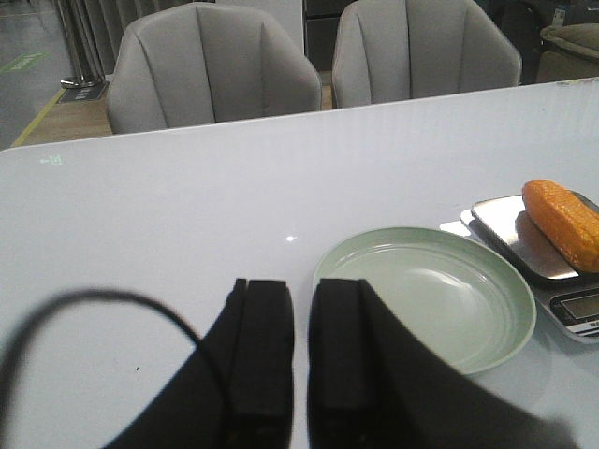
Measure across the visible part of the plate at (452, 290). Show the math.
Real size ≈ 19.7 cm
Edges: (350, 238), (527, 341)
Size in the image = √((527 - 350)² + (341 - 238)²) = 205 px
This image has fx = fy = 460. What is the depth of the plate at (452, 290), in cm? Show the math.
Depth = focal length × real size / size in the image = 460 × 19.7 / 205 = 44.2 cm
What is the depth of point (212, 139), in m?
0.837
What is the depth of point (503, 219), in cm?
49.9
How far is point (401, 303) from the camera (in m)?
0.444
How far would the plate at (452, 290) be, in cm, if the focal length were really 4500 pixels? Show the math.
Depth = focal length × real size / size in the image = 4500 × 19.7 / 205 = 432.4 cm
